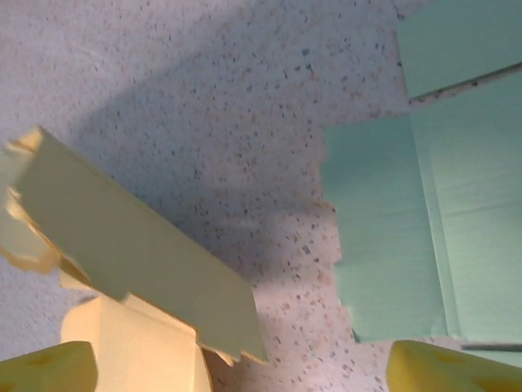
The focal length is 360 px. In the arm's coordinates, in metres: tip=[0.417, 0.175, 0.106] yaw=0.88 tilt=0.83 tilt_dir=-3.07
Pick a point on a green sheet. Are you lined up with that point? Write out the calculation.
Green sheet: pixel (456, 41)
Going straight down, the gripper lands at: (362, 315)
Offset right in the image ≈ 0.046 m
Offset up in the image ≈ 0.114 m
Image right, in the arm's axes = (cos(yaw), sin(yaw)) = (cos(0.88), sin(0.88)) = (0.637, 0.771)
Image up, in the arm's axes = (-sin(yaw), cos(yaw)) = (-0.771, 0.637)
Move = offset right × image right + offset up × image up = 0.046 × (0.637, 0.771) + 0.114 × (-0.771, 0.637) = (-0.059, 0.108) m
Goal = tip + move = (0.417, 0.175) + (-0.059, 0.108) = (0.358, 0.283) m
Distance to move = √((-0.059)² + 0.108²) = 0.123 m
Lined up (within 0.02 m)? 0.123 ≥ 0.02, so no
